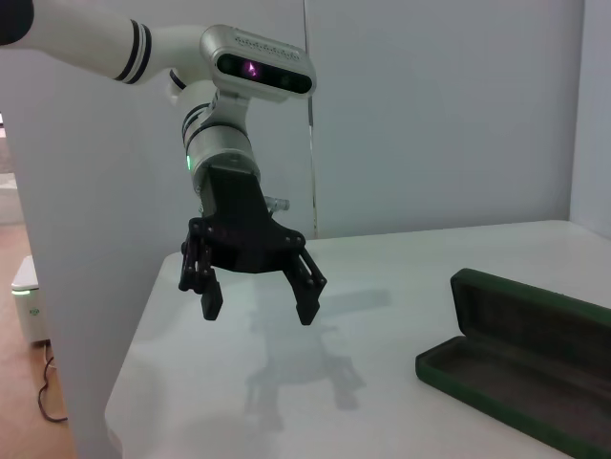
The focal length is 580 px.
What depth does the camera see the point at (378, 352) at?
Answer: 526 mm
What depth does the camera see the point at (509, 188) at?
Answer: 884 mm
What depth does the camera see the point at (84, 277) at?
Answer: 799 mm
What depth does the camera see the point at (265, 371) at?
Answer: 499 mm
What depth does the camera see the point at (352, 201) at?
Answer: 843 mm
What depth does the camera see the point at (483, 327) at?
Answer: 503 mm
